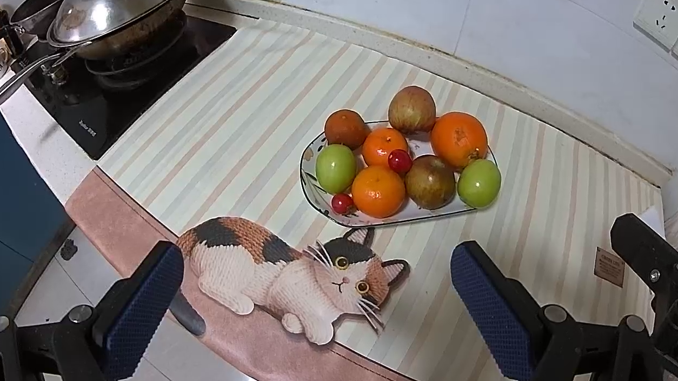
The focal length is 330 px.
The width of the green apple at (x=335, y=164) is 2.0 inches.
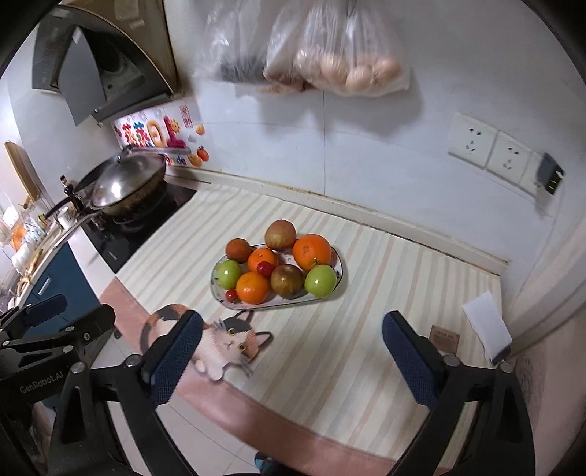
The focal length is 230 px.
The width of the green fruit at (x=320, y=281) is 2.1 inches.
